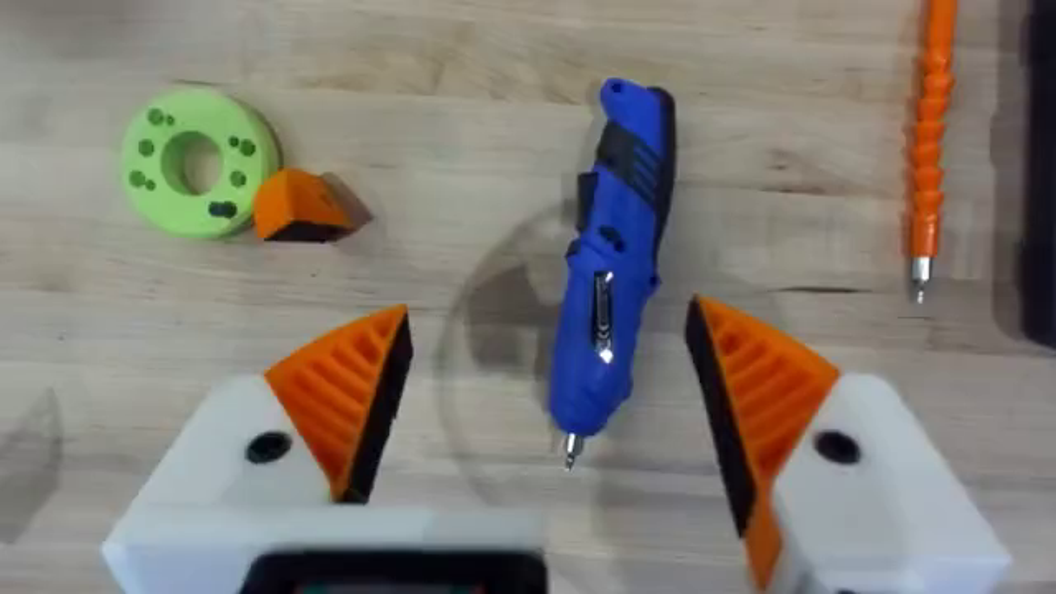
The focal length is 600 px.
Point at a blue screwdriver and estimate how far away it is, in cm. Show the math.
Location: (609, 256)
Opposite edges: (583, 440), (641, 86)
Size in pixels = √((641 − 583)² + (440 − 86)²) = 359 px
Physical size ≈ 20.5 cm
Distance = focal length × physical size / size in pixels = 600 × 20.5 / 359 = 34.3 cm
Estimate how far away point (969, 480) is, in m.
0.386
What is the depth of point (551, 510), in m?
0.389
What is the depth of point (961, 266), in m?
0.378
